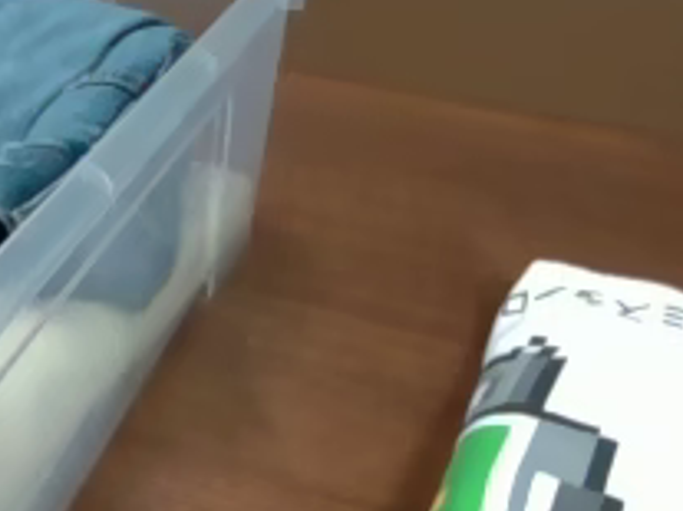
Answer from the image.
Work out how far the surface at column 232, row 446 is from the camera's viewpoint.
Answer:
37.5 cm.
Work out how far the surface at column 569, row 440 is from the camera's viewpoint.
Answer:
33.8 cm.
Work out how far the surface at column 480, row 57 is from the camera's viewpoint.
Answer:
62.2 cm.
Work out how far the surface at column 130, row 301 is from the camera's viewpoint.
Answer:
34.2 cm.
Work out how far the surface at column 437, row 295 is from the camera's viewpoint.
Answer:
46.4 cm.
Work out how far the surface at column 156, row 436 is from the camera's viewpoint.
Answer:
37.4 cm.
